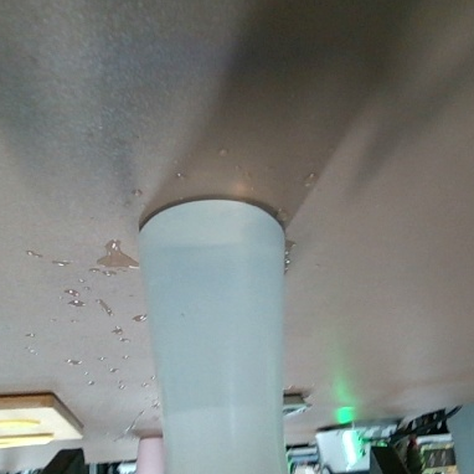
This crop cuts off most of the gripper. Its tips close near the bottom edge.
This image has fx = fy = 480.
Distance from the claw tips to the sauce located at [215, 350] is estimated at 4.1 centimetres.
